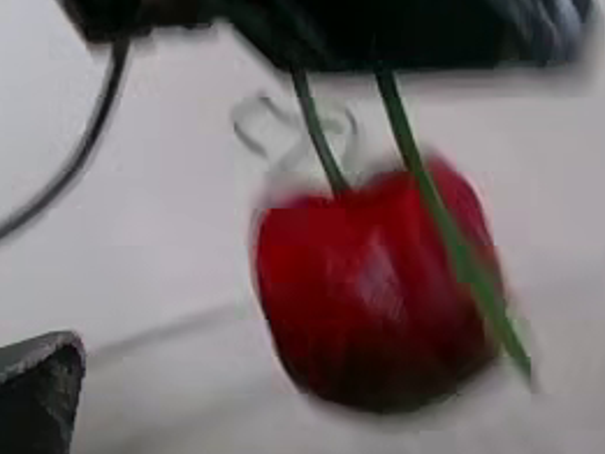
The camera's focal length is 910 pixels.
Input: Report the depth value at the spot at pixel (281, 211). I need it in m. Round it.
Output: 0.10 meters
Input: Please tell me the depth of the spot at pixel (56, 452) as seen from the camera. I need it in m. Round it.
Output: 0.09 meters
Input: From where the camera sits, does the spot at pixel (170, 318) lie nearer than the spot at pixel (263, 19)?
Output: Nope
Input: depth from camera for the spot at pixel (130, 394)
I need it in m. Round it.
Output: 0.33 meters
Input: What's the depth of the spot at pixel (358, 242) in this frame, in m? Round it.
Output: 0.10 meters
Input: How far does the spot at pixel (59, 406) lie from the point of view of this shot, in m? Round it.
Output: 0.10 meters
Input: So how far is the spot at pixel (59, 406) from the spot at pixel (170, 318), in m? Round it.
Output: 0.26 meters
